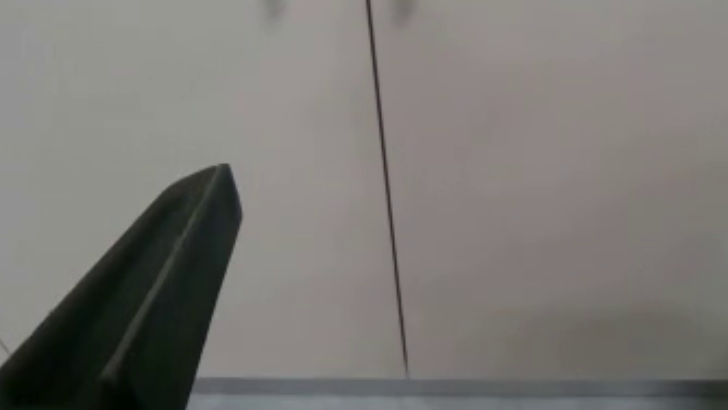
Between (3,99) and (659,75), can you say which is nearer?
(659,75)

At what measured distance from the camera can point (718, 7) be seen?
0.429 metres

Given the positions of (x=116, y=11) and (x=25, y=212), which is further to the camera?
(x=25, y=212)

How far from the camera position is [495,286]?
2.066 ft

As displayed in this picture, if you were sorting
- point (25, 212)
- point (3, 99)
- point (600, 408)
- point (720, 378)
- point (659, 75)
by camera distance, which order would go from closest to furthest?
point (659, 75) < point (3, 99) < point (25, 212) < point (720, 378) < point (600, 408)

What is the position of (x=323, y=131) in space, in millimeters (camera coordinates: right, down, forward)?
(-27, -53, 527)

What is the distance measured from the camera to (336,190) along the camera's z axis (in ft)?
1.859

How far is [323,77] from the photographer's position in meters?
0.496

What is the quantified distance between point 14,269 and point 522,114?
461 millimetres

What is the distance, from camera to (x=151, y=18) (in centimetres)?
47.7

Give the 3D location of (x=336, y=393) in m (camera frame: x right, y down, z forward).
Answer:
(-0.030, 0.225, 0.858)

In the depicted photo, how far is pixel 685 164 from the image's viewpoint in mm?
515

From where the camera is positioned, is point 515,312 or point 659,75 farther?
point 515,312

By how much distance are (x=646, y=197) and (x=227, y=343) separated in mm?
419

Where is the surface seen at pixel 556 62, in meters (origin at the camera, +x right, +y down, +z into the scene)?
(0.130, -0.096, 0.469)

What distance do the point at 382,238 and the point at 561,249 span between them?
0.151 metres

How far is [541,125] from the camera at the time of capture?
50.5 centimetres

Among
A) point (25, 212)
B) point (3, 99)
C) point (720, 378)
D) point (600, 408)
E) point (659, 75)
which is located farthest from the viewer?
point (600, 408)

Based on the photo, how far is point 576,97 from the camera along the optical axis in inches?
19.13

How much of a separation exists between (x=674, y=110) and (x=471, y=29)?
0.522 ft

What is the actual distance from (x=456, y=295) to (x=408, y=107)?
20.9 centimetres

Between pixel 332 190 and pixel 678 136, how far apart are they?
265mm

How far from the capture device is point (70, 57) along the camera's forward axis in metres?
0.504
